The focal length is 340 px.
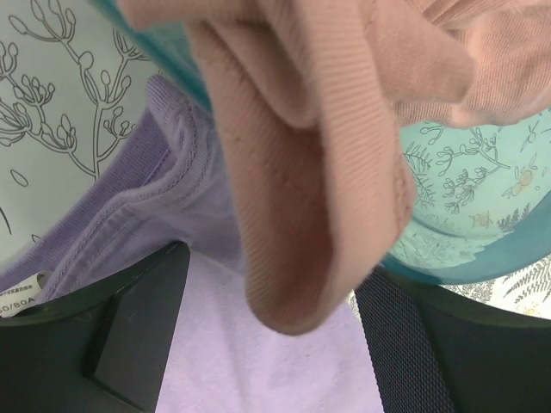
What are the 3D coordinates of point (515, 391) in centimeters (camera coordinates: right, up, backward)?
(3.9, -2.9, -5.3)

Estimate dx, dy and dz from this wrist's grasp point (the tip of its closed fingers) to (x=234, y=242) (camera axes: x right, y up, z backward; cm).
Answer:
(-1.4, 0.3, -0.2)

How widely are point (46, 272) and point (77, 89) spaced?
0.232 ft

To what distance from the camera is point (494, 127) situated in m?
0.198

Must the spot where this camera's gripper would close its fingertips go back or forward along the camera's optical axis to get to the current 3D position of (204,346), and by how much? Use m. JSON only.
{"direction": "forward", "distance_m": 0.024}

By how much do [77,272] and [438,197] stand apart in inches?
7.63

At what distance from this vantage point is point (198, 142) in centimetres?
12.3

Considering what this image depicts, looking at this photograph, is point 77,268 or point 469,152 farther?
point 469,152

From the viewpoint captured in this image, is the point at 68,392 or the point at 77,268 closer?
the point at 68,392

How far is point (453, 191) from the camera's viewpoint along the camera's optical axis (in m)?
0.205

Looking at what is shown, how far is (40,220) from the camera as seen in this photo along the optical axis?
0.414 feet

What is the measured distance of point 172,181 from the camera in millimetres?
126

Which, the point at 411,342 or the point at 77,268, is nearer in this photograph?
the point at 411,342

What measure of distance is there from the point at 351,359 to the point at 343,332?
2.5 centimetres

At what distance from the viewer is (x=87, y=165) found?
0.411ft

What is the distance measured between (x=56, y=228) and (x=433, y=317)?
130mm

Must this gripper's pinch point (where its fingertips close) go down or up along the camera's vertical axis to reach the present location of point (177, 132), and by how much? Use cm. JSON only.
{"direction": "up", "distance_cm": 4.6}

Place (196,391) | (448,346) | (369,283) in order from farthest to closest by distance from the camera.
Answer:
(196,391) > (369,283) > (448,346)

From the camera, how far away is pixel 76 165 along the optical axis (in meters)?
0.124

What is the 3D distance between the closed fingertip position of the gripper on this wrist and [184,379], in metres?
0.088

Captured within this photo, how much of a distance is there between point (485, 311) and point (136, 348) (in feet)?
0.294

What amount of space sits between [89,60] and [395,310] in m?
0.126

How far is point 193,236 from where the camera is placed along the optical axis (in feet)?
0.477

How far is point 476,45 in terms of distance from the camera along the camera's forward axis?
0.293 feet

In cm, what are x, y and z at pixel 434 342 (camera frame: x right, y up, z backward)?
(3.5, -2.8, -7.1)

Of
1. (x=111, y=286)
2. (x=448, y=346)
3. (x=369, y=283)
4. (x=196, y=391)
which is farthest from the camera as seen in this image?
(x=196, y=391)

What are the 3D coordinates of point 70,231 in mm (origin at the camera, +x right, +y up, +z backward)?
(-77, -8, -129)
